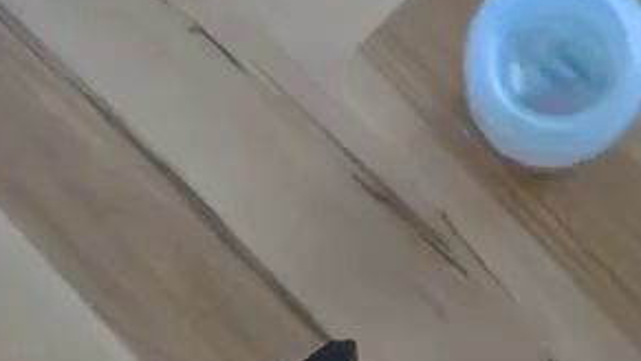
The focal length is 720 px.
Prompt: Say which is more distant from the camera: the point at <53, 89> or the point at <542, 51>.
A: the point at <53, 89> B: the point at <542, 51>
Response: A

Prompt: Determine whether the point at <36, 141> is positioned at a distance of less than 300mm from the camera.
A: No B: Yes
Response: B

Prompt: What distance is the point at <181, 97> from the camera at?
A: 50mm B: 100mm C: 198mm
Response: C

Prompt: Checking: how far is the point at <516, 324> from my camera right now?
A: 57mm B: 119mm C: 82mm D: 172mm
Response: D

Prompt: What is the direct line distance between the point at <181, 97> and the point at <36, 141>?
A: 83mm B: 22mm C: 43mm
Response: C

